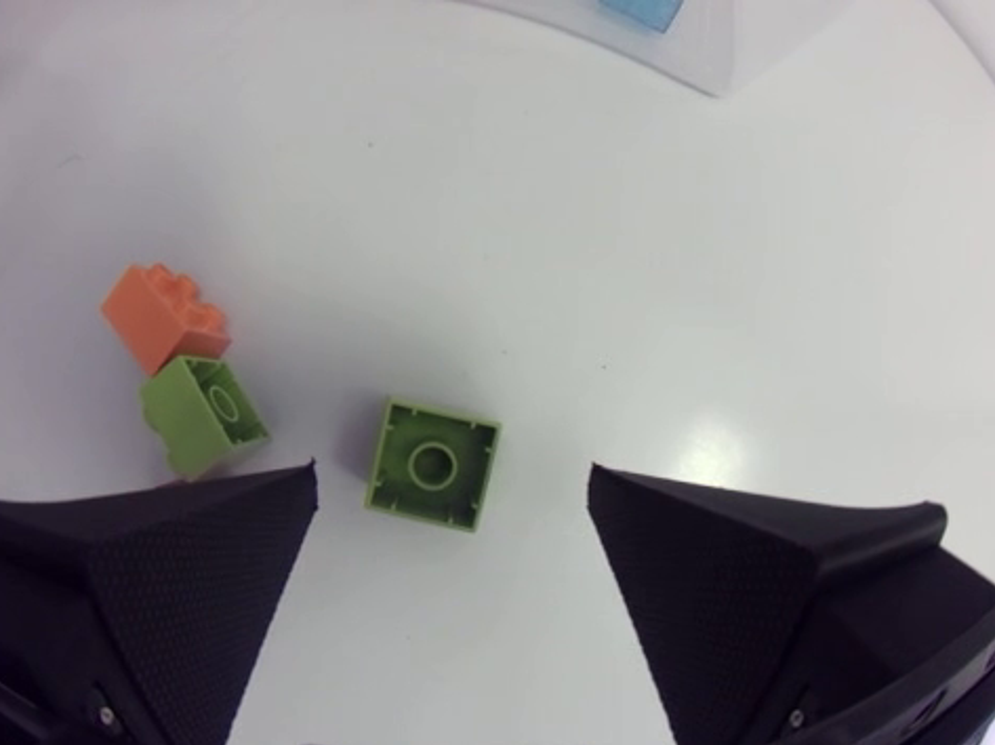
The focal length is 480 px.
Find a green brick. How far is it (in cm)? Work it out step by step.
Location: (438, 443)
Edge pixels: (377, 452), (486, 478)
Size in the image = √((486 − 377)² + (478 − 452)²) = 112 px
True size ≈ 3.1 cm
Distance from the camera = focal length × true size / size in the image = 480 × 3.1 / 112 = 13.3 cm
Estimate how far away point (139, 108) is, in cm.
15.4
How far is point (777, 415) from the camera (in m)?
0.150
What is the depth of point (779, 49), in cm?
16.3
